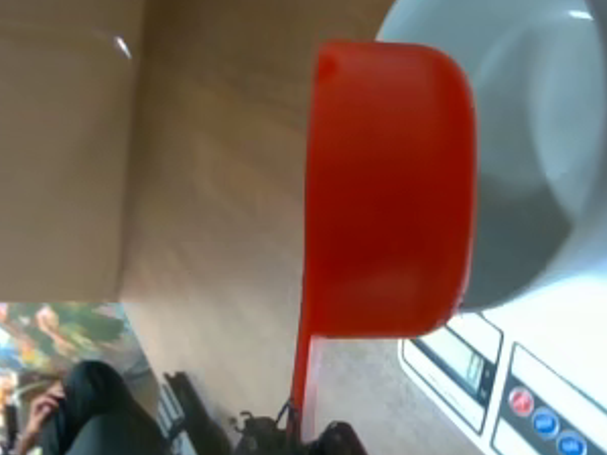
**Question:** Report the depth value at the spot at pixel (437, 397). Report lengths in cm. Round it.
**Answer:** 33cm

**Question:** Would you say the spot at pixel (362, 96) sits under 5cm away from the camera?
**Answer:** No

**Question:** Which sits further from the lens, the spot at pixel (364, 149) or the spot at pixel (204, 155)?
**Answer:** The spot at pixel (204, 155)

**Question:** I'm trying to figure out if the spot at pixel (39, 185) or the spot at pixel (33, 332) is closer to the camera. Which?
**Answer:** The spot at pixel (39, 185)

**Question:** The spot at pixel (291, 59) — depth? Report lengths in cm. Round it.
**Answer:** 52cm

